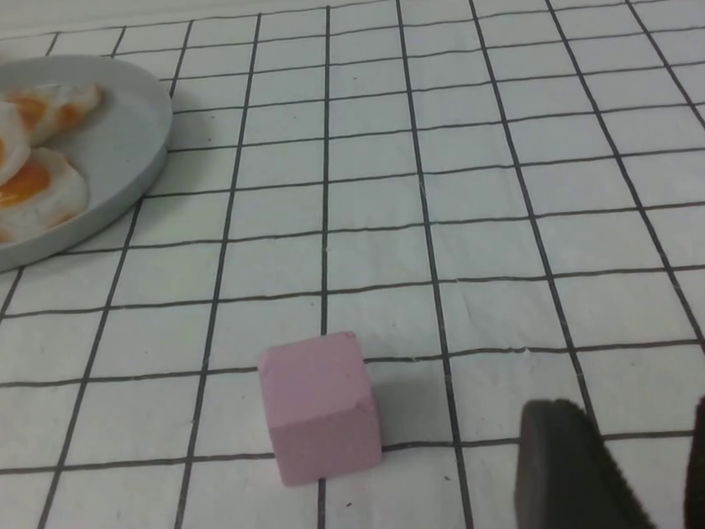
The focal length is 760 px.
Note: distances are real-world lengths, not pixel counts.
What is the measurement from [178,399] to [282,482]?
2.28 inches

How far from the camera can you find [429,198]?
367 mm

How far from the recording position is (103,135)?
0.430m

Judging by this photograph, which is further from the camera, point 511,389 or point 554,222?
point 554,222

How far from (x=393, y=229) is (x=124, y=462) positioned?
15.6 cm

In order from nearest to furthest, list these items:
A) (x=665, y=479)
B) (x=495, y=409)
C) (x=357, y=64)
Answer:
1. (x=665, y=479)
2. (x=495, y=409)
3. (x=357, y=64)

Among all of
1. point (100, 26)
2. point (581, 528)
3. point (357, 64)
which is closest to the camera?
point (581, 528)

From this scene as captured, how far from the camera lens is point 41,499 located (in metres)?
0.265

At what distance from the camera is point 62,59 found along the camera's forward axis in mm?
469

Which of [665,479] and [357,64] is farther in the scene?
[357,64]

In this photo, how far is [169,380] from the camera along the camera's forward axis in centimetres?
29.9

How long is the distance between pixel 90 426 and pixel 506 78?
11.66 inches

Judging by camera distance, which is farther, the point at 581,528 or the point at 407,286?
the point at 407,286

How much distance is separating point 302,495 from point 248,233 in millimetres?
142

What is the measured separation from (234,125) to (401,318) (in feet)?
0.591

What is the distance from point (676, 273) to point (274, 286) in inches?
6.58

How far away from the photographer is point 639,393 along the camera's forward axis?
275 millimetres

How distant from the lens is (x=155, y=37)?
52.1 cm

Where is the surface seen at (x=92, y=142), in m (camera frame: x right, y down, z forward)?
(-0.146, -0.068, 0.425)

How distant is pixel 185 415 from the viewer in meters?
0.286

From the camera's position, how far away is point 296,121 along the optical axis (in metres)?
0.429

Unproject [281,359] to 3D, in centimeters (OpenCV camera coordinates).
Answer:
(-2.4, 3.2, 25.5)

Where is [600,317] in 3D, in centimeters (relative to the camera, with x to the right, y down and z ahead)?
(9.7, 2.1, 30.2)
